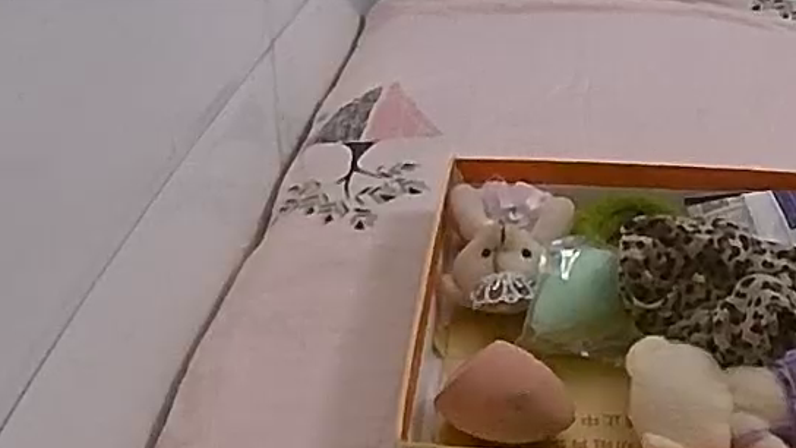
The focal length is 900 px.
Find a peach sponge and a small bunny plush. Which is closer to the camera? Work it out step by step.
Peach sponge: pixel (502, 400), depth: about 33.8 cm
Small bunny plush: pixel (502, 254), depth: about 41.7 cm
Comparison: 33.8 < 41.7
Closer to the camera: peach sponge
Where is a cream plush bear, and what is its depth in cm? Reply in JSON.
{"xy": [678, 393], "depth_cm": 33.6}
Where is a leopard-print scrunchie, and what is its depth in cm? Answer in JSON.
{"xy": [729, 275], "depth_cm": 38.0}
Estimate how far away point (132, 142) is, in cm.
36.0
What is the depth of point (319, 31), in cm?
68.7
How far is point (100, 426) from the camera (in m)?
0.33
